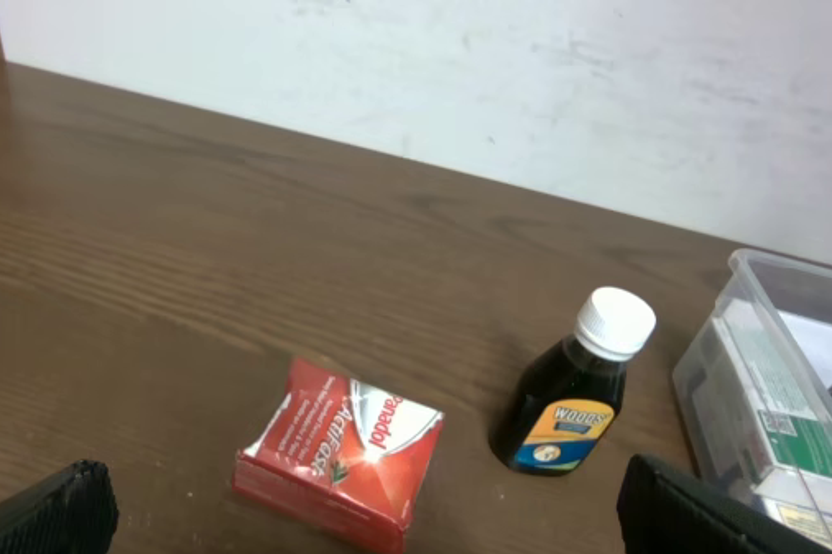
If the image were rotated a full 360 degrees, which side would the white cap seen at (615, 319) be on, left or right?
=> right
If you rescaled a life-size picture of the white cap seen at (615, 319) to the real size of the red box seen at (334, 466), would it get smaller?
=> no
